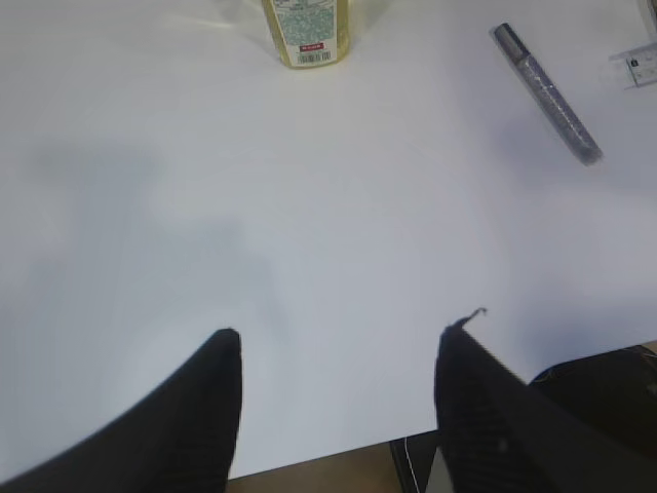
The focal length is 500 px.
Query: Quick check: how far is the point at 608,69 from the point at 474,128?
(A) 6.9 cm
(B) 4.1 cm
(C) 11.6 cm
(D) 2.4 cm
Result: C
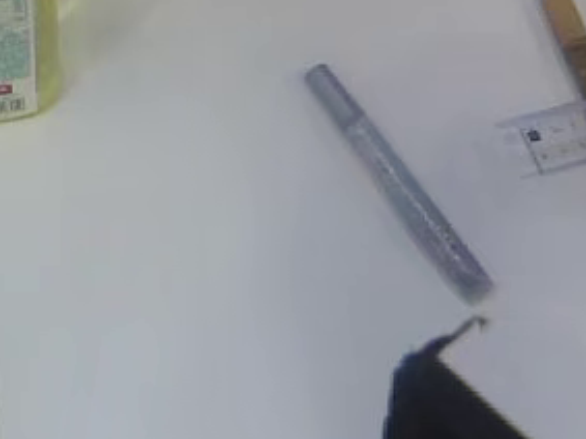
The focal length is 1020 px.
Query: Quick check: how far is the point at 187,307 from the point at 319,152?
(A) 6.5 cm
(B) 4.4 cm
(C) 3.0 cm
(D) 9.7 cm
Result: D
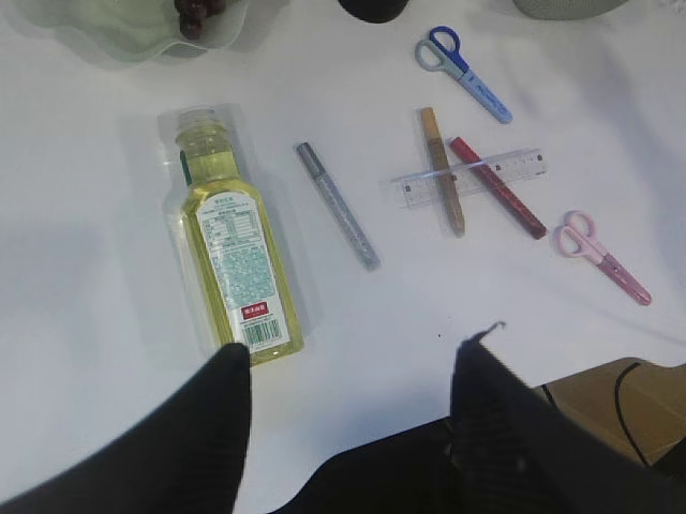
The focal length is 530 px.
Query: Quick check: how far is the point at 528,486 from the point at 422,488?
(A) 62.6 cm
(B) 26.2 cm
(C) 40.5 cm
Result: C
